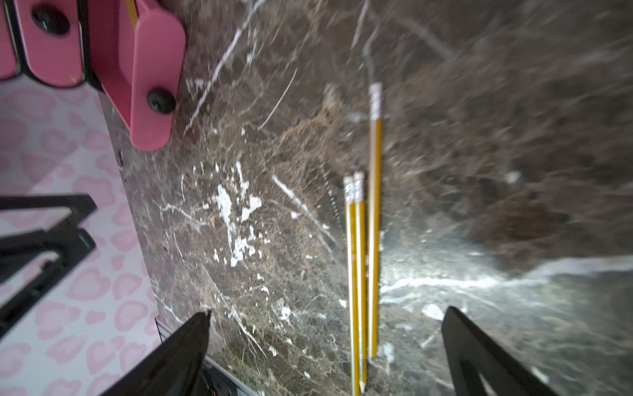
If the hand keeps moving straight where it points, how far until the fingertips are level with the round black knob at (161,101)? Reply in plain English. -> 23.1 cm or so.
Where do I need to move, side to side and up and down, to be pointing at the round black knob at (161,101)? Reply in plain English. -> The offset is 19.4 cm left and 6.6 cm up.
